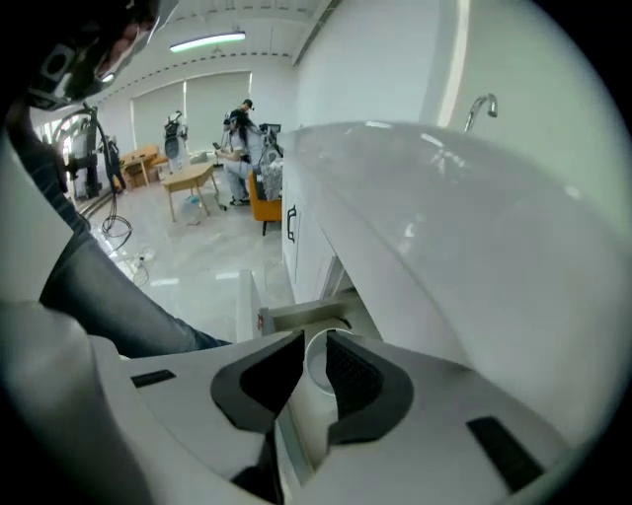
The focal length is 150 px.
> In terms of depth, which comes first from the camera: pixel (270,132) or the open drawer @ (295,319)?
open drawer @ (295,319)
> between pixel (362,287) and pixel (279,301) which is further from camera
pixel (279,301)
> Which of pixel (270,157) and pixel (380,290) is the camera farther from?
pixel (270,157)
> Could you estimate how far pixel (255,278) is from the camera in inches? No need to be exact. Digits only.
37
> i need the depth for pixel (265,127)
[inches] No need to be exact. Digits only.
46
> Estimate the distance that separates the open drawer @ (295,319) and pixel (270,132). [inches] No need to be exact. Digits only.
67
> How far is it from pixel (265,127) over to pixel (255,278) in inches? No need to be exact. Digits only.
57
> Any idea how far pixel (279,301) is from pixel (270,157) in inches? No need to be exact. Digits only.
52
